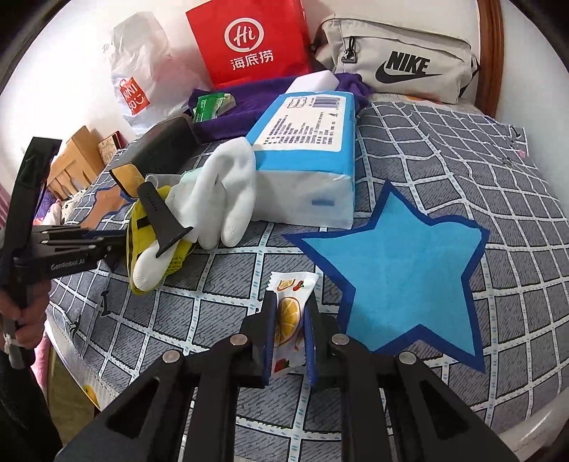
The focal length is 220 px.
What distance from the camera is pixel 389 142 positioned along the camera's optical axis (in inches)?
8.58

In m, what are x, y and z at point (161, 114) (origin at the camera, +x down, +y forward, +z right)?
(-0.302, 0.388, -0.302)

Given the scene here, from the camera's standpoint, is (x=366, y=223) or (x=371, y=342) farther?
(x=366, y=223)

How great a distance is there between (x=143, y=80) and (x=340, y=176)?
495 millimetres

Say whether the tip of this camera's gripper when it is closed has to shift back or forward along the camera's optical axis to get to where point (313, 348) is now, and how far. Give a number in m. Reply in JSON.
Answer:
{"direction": "back", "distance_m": 0.058}

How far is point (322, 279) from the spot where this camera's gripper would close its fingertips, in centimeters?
2.5

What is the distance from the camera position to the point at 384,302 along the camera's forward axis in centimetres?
12.0

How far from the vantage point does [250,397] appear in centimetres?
10.3

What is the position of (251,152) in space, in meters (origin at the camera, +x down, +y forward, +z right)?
(-0.056, 0.129, -0.024)

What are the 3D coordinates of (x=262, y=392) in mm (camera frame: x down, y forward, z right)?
(87, 104, -16)

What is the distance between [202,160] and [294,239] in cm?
19.4

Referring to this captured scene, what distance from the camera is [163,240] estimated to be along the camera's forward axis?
13.9cm

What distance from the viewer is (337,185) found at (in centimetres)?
12.8

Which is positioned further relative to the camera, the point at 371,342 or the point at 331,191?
the point at 331,191

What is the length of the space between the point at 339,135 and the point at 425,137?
6.42 inches

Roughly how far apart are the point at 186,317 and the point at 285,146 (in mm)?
142

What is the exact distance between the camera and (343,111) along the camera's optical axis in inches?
6.47

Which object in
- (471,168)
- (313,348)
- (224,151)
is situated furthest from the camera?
(471,168)

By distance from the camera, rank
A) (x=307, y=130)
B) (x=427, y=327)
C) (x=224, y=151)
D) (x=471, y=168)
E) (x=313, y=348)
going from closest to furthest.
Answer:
(x=313, y=348) < (x=427, y=327) < (x=224, y=151) < (x=307, y=130) < (x=471, y=168)

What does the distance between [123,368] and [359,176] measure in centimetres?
27.0

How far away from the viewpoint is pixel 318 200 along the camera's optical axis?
14.3 centimetres

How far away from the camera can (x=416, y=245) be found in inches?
5.38

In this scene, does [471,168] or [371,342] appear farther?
[471,168]

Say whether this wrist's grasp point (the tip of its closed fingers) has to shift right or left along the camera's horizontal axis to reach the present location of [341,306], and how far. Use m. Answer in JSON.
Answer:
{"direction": "right", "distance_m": 0.031}

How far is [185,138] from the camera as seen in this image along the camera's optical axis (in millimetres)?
263

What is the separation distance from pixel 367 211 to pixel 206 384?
0.160 m

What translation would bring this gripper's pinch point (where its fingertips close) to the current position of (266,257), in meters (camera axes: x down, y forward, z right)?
(-0.025, 0.026, -0.017)
